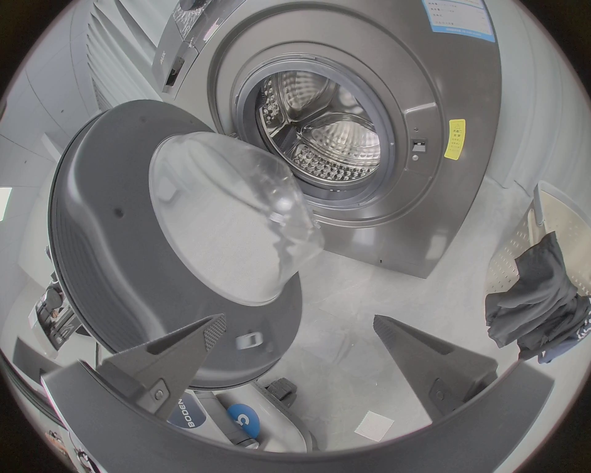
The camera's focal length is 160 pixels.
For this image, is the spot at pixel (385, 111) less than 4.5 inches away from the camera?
no

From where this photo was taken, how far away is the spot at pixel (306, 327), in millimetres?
about 534 millimetres

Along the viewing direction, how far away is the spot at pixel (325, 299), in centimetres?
about 56.3 centimetres

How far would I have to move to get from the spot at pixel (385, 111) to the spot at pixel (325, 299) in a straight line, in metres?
about 0.563 metres

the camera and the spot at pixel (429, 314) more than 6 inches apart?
yes

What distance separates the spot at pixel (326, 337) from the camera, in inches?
about 19.1 inches

